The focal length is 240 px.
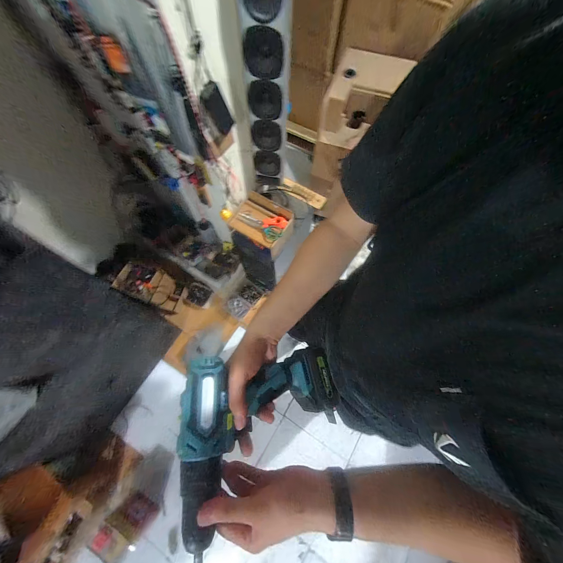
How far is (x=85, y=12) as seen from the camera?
54.4cm

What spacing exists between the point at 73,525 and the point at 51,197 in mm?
1505

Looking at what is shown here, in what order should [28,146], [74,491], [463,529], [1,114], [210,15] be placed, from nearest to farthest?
1. [463,529]
2. [210,15]
3. [1,114]
4. [28,146]
5. [74,491]

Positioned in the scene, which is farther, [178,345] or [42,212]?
[178,345]

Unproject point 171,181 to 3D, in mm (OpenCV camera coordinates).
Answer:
(-516, -468, 1112)

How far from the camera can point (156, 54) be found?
527 mm

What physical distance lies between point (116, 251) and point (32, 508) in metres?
1.21

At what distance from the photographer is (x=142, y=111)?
75.5cm

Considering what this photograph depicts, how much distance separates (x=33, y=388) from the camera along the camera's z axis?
0.76 metres

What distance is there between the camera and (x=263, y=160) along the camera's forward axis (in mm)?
963

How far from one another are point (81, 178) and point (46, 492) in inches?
56.09

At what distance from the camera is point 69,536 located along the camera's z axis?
3.458 ft

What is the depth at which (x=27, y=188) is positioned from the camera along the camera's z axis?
1.06 metres

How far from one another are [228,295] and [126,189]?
798 mm

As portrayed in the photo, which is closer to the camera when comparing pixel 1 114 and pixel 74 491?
pixel 1 114

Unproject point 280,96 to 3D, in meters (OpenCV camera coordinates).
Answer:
(-0.004, -0.576, 0.741)

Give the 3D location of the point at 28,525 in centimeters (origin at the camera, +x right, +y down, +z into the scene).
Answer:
(-101.8, 98.3, 95.8)

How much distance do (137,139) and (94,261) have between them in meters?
0.81

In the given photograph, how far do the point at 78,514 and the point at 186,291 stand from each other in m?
1.13

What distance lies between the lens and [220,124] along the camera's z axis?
746 mm

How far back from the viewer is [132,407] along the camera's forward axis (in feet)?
4.27

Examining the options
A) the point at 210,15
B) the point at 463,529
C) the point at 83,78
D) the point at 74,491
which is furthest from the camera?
the point at 74,491

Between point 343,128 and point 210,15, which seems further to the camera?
point 343,128
